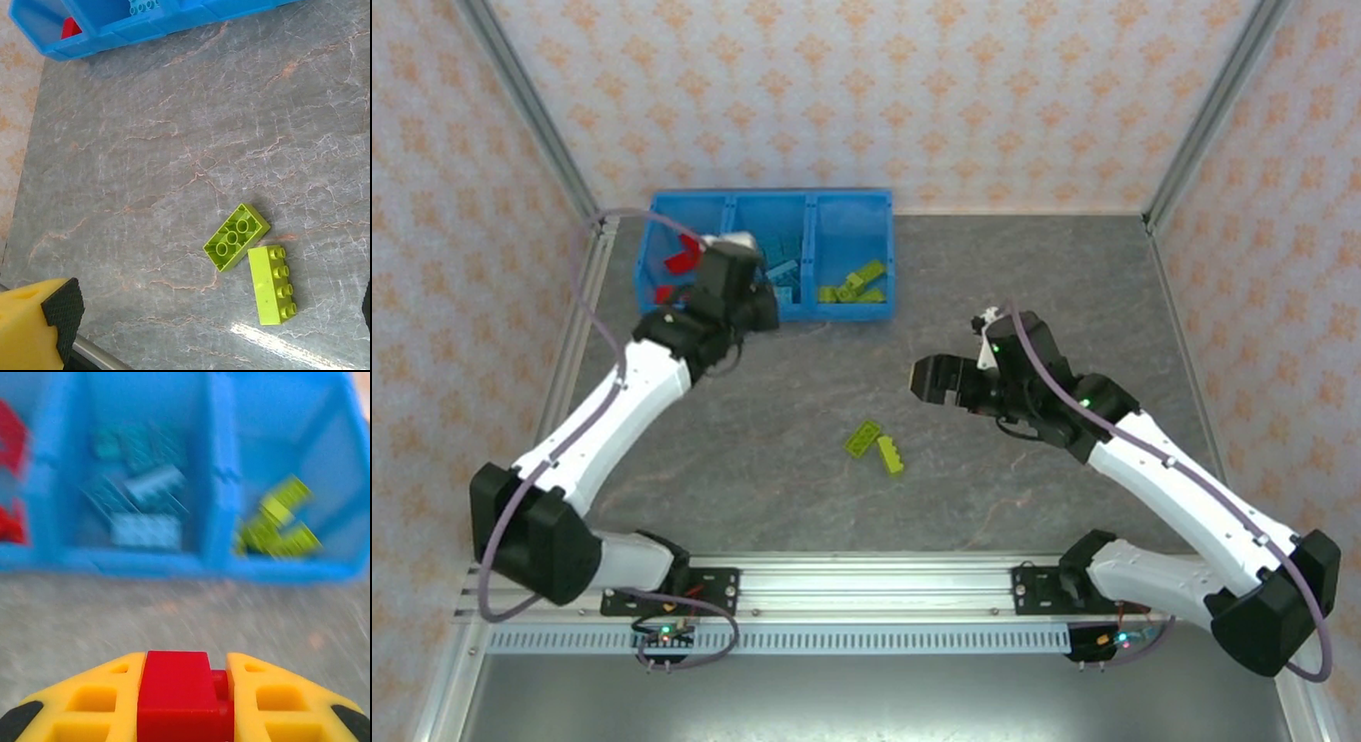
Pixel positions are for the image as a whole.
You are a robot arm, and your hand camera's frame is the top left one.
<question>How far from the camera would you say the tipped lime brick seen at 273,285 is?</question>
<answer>approximately 26 centimetres</answer>
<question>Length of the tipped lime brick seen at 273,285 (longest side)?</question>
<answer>approximately 6 centimetres</answer>
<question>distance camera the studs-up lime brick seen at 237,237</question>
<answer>approximately 30 centimetres</answer>
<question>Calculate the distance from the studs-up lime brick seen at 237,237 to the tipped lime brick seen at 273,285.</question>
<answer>approximately 6 centimetres</answer>
